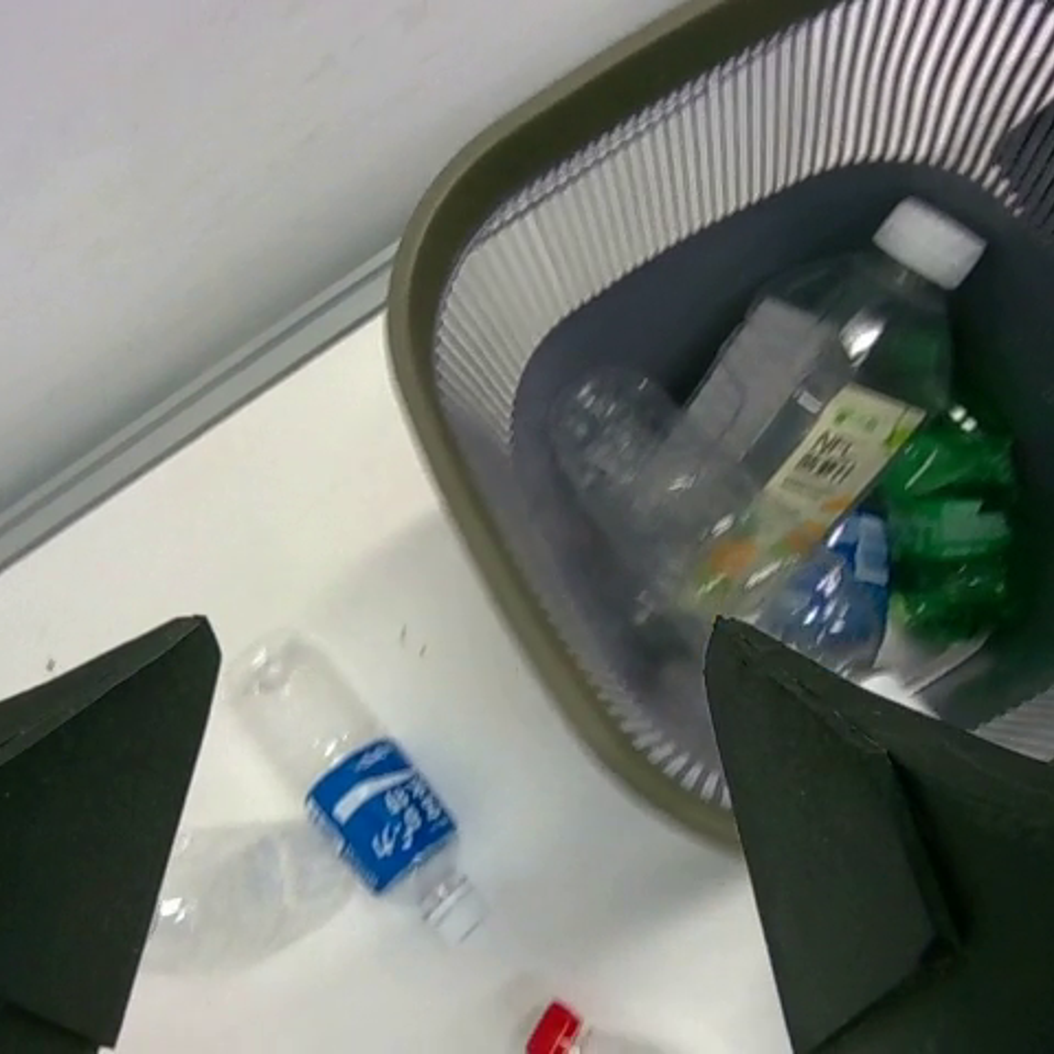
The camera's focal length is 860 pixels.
is the bottle seen at (387, 824) thinner than 4 inches across
Format: JSON

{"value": true}

